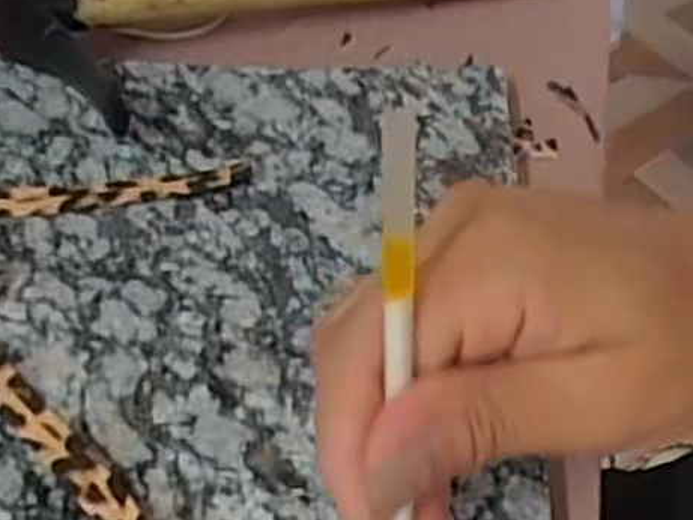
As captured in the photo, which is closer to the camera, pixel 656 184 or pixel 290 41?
pixel 290 41

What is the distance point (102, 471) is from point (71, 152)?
12.8 cm

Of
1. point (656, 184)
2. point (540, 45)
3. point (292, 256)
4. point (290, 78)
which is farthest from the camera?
point (656, 184)

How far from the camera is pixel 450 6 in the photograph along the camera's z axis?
414 millimetres

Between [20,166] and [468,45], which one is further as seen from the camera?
[468,45]

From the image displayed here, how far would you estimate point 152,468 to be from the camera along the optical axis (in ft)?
0.893

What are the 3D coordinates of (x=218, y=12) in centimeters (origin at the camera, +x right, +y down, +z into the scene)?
(-5.0, -9.8, 39.0)

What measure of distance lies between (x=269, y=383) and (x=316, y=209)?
0.224 ft

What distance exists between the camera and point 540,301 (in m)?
0.197

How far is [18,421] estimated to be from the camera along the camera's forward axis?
28.1 centimetres

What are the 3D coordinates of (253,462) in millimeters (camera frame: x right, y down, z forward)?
(-26, 56, 273)

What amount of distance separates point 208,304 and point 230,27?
0.468ft

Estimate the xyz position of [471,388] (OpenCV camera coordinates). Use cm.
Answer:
(2.6, 2.7, 20.1)

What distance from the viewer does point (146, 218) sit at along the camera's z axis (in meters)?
0.329

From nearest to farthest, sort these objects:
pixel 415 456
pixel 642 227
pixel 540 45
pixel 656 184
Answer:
pixel 415 456 → pixel 642 227 → pixel 540 45 → pixel 656 184

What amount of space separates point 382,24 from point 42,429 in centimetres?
22.0

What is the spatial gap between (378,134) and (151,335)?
0.364 ft

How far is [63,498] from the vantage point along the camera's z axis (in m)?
0.267

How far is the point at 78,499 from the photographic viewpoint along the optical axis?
0.266 m

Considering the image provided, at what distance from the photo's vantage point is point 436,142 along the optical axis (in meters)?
0.348

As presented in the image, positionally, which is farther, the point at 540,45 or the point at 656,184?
the point at 656,184

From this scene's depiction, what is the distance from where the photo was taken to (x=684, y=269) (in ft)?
0.684

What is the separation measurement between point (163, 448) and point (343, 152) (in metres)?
0.125
